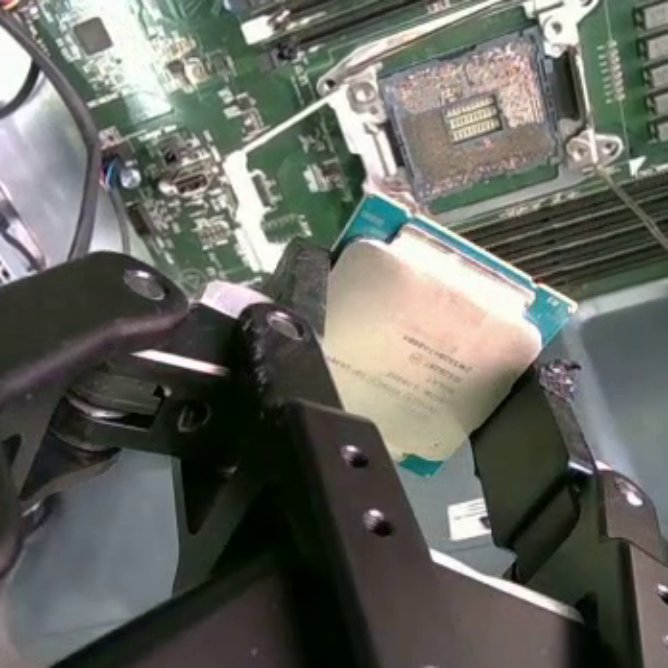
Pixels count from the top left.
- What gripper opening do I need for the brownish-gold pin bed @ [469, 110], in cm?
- ~5.6 cm.
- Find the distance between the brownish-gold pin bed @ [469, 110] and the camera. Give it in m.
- ~0.281 m.
